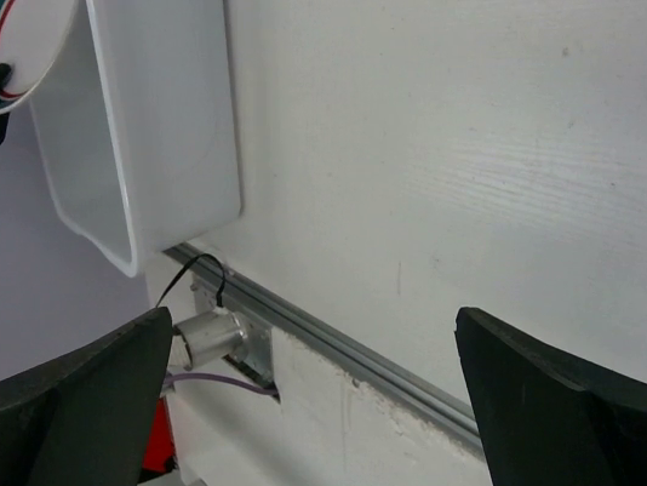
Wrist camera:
<question>What distance separates the bin at (166, 108) from the camera? In cm, please.</question>
<answer>44.7 centimetres</answer>
<question>pixel (132, 356) further from lens than pixel (348, 67)
Write 1 for yes and 0 for no.</question>
<answer>0</answer>
<question>Pixel (87, 171) — depth? In cm, please.</question>
<answer>67.4 centimetres</answer>
<question>Determine whether pixel (96, 476) is positioned farther from the camera than pixel (605, 136). Write 1 for yes and 0 for no.</question>
<answer>0</answer>
